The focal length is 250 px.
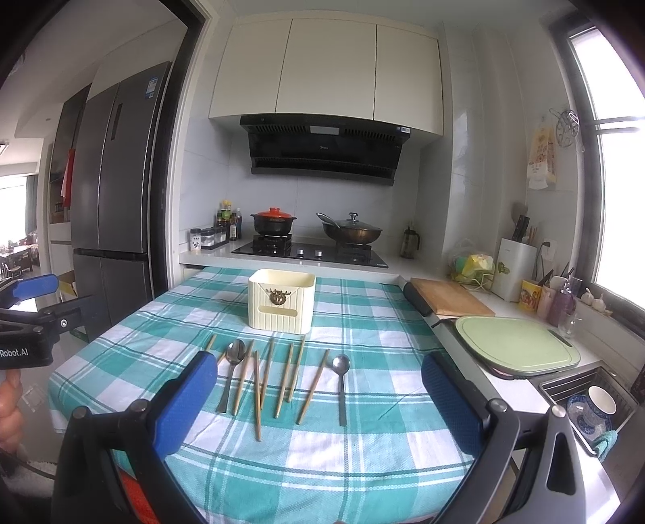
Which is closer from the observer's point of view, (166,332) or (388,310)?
(166,332)

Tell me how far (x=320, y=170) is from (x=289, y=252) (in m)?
0.551

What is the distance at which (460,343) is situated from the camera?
47.8 centimetres

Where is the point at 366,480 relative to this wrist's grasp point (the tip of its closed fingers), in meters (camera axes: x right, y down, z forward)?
(0.061, 0.223, 0.107)

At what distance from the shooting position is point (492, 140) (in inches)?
32.97

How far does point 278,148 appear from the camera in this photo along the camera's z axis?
4.219 ft

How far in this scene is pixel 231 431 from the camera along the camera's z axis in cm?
29.8

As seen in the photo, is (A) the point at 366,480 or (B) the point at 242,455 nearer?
(A) the point at 366,480

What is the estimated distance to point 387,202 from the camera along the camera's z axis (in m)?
1.504

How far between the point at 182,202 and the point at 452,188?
128.7 centimetres

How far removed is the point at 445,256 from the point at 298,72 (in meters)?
1.218

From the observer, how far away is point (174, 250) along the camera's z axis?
39.91 inches

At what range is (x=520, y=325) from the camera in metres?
0.546

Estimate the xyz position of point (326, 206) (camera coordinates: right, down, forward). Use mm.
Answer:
(53, -464, 1536)

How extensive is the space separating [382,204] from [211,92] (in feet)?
4.125

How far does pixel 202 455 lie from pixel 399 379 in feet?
1.264

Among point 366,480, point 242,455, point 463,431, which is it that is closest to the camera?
point 463,431

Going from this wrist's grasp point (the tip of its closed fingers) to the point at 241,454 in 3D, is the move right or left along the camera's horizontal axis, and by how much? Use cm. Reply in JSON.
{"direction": "left", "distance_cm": 10.4}

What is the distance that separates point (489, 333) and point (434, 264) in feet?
2.314

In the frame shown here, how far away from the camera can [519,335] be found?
49.2cm

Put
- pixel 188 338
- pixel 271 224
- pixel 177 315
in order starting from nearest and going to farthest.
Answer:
pixel 188 338 → pixel 177 315 → pixel 271 224

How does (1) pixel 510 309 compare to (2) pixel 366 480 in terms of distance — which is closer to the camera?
(2) pixel 366 480

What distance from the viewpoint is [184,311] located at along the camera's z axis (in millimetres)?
642

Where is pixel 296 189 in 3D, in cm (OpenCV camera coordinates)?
(-13.8, -57.4, 151.4)

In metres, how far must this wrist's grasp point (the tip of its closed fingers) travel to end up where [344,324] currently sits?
0.564

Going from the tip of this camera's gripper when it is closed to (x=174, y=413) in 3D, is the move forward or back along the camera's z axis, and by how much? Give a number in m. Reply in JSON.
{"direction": "back", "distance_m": 0.060}

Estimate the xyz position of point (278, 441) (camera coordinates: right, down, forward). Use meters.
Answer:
(-0.056, 0.231, 0.294)
